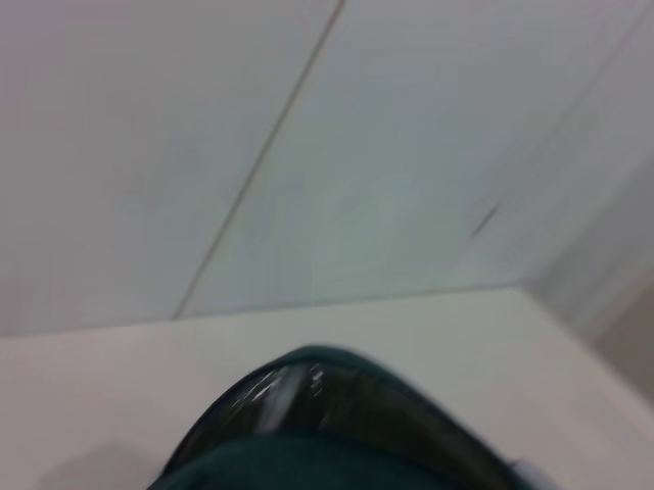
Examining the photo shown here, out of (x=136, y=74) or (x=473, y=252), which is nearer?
(x=136, y=74)

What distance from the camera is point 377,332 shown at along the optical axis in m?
0.685

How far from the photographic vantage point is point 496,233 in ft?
2.583

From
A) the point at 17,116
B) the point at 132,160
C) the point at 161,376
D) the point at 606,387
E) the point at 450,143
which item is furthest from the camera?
the point at 606,387

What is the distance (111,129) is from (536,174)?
51.9cm

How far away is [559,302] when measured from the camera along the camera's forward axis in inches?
46.11

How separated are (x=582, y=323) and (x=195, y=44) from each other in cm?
123.8

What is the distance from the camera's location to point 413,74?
47.3 cm

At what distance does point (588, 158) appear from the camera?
30.30 inches

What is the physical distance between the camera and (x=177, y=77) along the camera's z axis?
359 mm

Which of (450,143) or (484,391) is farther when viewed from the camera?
(484,391)

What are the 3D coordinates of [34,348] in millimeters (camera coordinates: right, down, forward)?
(-201, 71, 441)

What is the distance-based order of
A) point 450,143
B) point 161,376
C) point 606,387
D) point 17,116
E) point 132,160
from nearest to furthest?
point 17,116 < point 132,160 < point 161,376 < point 450,143 < point 606,387

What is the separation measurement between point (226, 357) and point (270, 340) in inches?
2.34

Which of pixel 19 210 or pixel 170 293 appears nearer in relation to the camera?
pixel 19 210

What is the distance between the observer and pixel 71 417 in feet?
1.352

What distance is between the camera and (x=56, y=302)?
17.25 inches

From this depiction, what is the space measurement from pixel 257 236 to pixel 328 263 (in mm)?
119

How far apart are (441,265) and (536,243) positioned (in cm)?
20.2

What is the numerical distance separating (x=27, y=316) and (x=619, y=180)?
782 millimetres

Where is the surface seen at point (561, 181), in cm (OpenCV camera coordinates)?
(29.8, -8.3, 77.6)

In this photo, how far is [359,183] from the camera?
1.764ft

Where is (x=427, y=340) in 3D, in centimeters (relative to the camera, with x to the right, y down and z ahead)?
(12.5, 10.8, 72.6)
